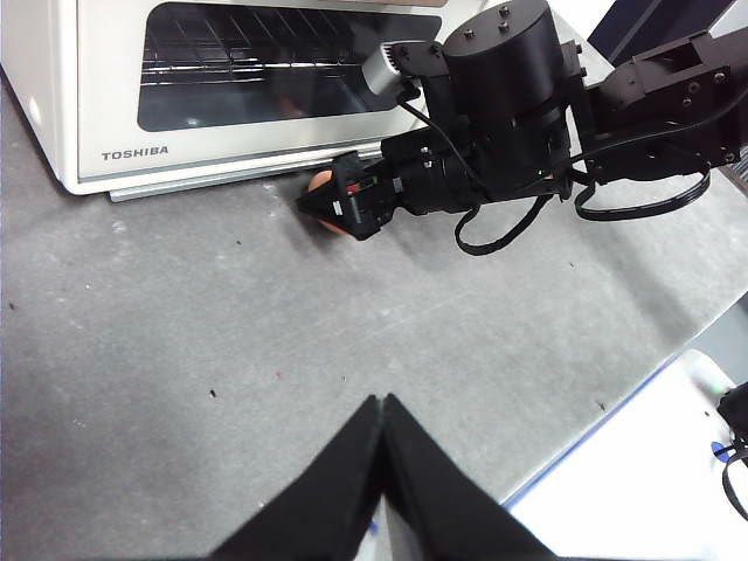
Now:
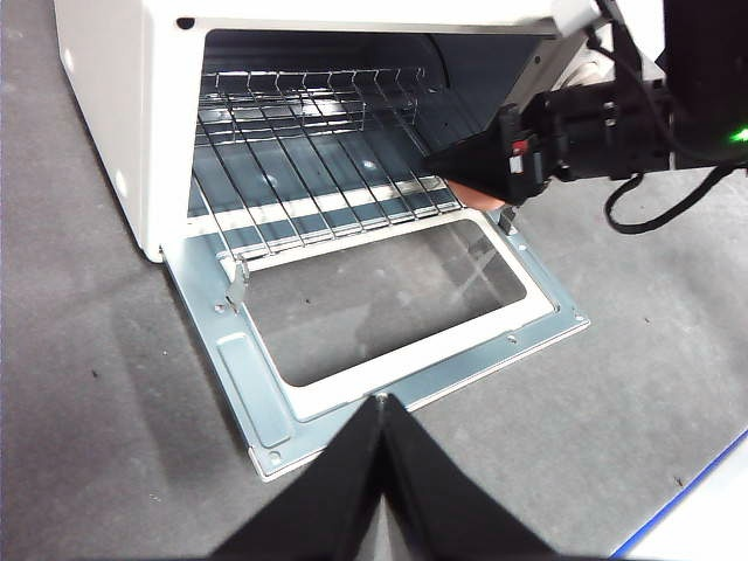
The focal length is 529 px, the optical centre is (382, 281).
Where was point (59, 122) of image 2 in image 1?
out of view
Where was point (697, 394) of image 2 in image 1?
[618, 330]
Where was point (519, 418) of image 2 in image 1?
[451, 350]
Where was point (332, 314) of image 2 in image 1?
[264, 254]
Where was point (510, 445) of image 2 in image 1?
[442, 374]
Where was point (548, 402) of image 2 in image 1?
[479, 336]
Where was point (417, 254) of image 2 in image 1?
hidden
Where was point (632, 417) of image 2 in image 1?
[558, 350]
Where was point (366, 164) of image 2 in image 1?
hidden
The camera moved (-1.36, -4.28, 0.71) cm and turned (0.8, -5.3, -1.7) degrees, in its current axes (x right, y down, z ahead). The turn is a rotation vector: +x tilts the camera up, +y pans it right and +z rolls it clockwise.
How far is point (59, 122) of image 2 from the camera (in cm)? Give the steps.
Same point in image 1: out of view, so can't triangulate
Estimated depth ≈ 41.7 cm
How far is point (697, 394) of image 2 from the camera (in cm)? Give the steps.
Same point in image 1: (618, 330)
Lens distortion: small
Without the rotation = (618, 330) rotated by (-0.8, 5.3, 1.7) degrees = (678, 348)
Parallax in y = 348 - 394 = -46 px
Pixels from centre = 348 - 281 = 67 px
Depth = (focal length * move down - pixels from centre * move ahead) / parallax = (529 * (-4.28) - 67 * 0.71) / (-46) = (-2264.12 - 47.57) / (-46) = -2311.69 / (-46) = 50.3 cm
